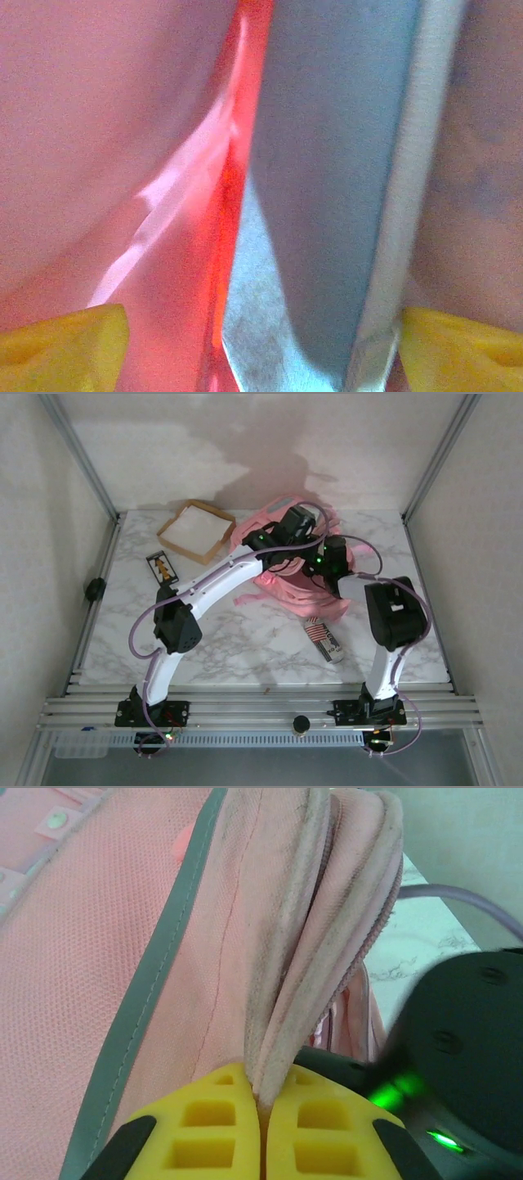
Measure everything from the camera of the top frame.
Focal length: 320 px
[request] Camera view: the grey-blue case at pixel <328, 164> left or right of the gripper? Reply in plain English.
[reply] Aligning the TCP with the grey-blue case at pixel <328, 164> requires a shift to the right.
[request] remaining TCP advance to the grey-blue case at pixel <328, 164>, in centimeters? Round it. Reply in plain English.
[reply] For the fingertips to be even with the grey-blue case at pixel <328, 164>, the arm must advance 2 cm.
